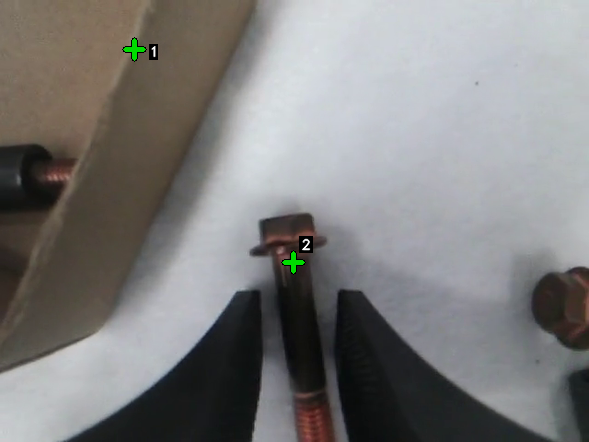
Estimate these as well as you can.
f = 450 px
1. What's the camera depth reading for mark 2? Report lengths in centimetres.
11.6
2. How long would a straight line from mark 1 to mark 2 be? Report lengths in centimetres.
6.1
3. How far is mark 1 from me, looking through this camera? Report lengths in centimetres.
8.6
